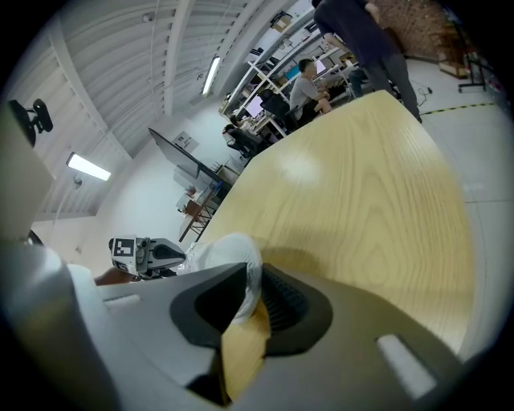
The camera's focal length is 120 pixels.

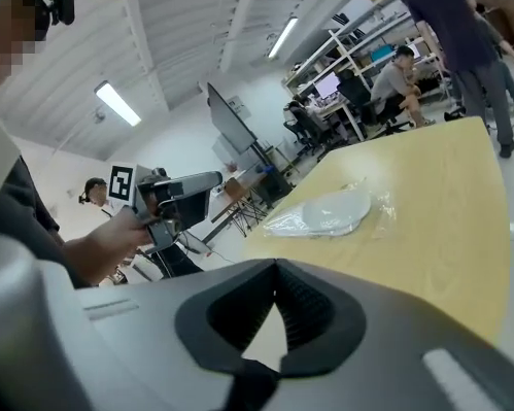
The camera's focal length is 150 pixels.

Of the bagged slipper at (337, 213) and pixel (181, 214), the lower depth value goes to pixel (181, 214).
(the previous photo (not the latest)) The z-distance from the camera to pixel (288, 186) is 0.2m.
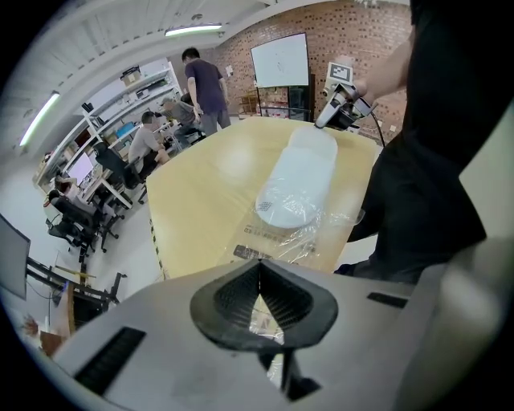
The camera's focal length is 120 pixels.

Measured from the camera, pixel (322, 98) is 1.7m away.
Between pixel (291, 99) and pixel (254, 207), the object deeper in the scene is pixel (291, 99).
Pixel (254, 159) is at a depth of 0.3m.
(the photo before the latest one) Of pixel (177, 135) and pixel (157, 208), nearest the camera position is pixel (157, 208).
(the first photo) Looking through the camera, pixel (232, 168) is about 3.4m away.
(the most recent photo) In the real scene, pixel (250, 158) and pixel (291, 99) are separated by 2.5m, point to point.
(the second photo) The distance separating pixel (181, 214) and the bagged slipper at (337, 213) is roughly 0.3m.
